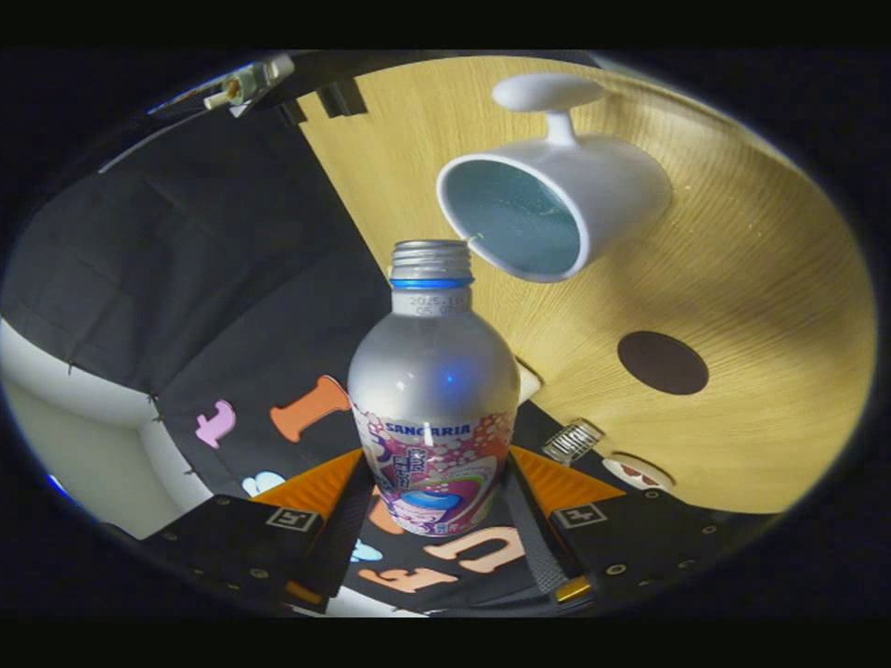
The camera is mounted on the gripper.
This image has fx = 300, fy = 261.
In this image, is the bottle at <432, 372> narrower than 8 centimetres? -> Yes.
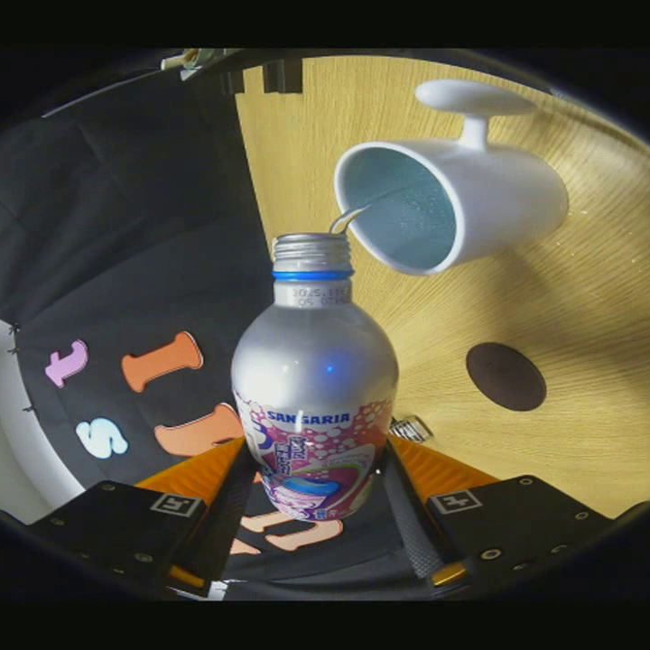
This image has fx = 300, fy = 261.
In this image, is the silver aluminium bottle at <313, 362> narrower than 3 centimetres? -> No.
